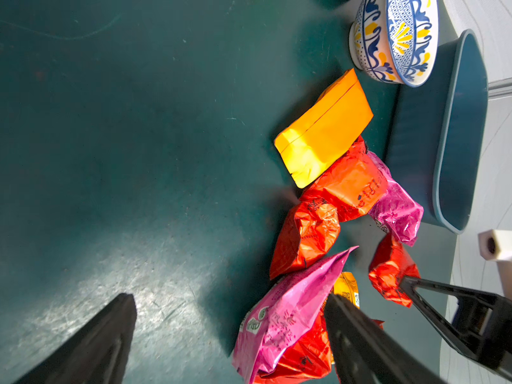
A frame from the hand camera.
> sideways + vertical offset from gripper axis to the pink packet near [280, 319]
Right 35 mm, down 63 mm
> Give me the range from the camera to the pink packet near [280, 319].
157 mm
